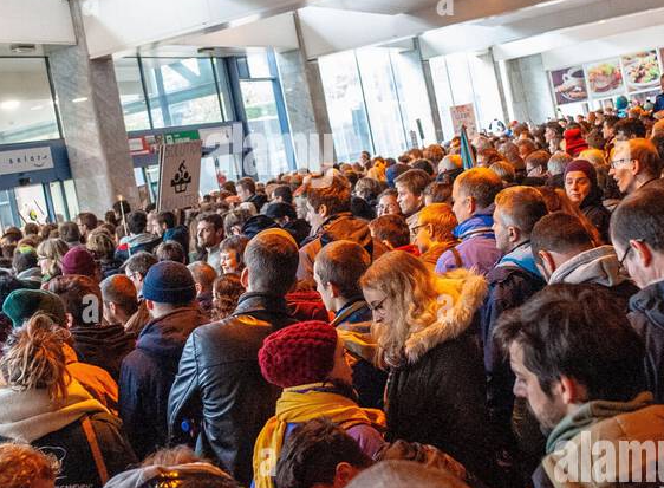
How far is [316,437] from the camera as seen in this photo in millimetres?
2547

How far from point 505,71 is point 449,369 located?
128 feet

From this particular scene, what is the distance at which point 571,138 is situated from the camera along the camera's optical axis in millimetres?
12066

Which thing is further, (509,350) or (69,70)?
(69,70)

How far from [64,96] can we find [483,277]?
16.4 metres

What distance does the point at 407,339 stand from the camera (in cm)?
339

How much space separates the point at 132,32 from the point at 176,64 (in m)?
5.73

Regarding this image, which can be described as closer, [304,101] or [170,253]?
[170,253]

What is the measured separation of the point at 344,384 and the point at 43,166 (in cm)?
1703

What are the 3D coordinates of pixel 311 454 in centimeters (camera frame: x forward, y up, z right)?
(251, -53, -6)

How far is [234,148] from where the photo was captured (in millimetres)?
25196

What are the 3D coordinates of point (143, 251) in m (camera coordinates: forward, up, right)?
(6.81, -0.05, -1.32)

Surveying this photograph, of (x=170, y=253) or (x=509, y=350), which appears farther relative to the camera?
(x=170, y=253)

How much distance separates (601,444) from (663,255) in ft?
4.26

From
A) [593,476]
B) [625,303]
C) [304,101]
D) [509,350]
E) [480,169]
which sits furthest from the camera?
[304,101]

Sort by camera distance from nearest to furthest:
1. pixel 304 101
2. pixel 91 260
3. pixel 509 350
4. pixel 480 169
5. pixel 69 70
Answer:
pixel 509 350
pixel 480 169
pixel 91 260
pixel 69 70
pixel 304 101

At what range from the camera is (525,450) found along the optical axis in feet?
11.1

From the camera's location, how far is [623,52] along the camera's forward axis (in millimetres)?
41151

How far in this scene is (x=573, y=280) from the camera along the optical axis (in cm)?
368

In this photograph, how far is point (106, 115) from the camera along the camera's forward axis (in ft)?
62.6

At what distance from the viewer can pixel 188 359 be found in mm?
3848

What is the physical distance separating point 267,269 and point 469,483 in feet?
4.71

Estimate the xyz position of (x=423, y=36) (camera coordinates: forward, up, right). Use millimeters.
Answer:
(33273, 7037, 3060)
